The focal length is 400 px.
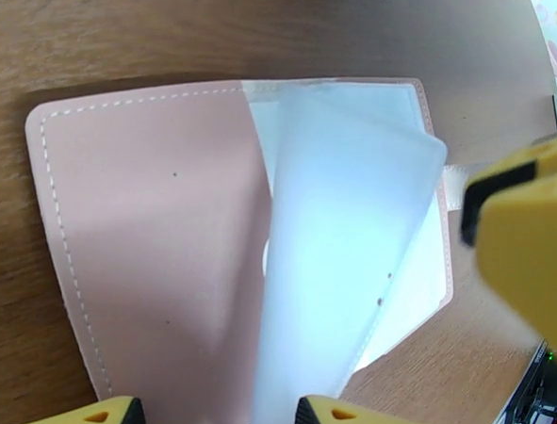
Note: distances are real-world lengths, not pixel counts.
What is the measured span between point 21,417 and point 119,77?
9.0cm

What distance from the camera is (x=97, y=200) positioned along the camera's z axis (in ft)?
0.283

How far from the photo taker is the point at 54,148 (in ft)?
0.262

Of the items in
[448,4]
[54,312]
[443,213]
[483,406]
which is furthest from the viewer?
[483,406]

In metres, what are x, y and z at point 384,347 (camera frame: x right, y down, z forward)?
(0.044, 0.054, 0.151)

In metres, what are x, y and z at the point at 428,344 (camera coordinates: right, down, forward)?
(0.074, 0.063, 0.174)

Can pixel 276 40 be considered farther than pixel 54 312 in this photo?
Yes

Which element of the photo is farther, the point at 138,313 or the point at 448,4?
the point at 448,4

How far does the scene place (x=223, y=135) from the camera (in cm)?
10.7

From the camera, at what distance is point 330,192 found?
0.412 feet

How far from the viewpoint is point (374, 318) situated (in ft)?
0.469

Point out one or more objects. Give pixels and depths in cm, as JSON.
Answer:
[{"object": "open card holder", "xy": [149, 226], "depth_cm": 9.4}]

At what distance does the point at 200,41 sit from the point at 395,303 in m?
0.120

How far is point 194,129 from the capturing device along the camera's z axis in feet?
0.333

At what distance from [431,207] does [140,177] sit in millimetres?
128

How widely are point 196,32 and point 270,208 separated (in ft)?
0.182

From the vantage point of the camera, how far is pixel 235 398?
10.9 cm

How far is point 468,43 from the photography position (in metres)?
0.219
